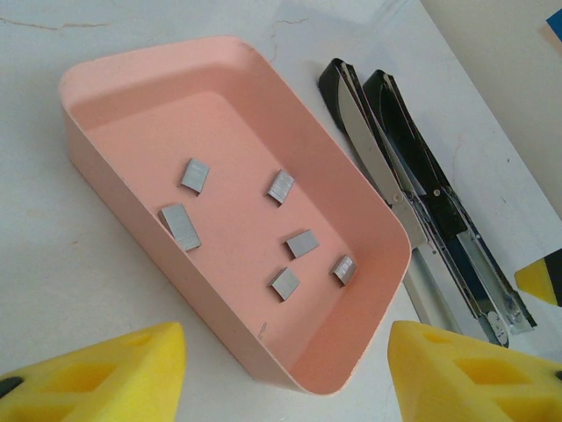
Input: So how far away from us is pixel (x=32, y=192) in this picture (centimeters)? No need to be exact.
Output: Somewhere near 15 centimeters.
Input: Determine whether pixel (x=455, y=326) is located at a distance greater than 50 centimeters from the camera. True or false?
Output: False
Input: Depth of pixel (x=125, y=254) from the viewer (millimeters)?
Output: The camera is 164 millimeters from pixel (x=125, y=254).
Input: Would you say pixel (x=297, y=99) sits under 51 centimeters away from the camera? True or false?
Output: True
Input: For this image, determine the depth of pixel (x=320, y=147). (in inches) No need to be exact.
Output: 9 inches from the camera.
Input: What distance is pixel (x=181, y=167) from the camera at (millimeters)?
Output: It's about 201 millimeters away.
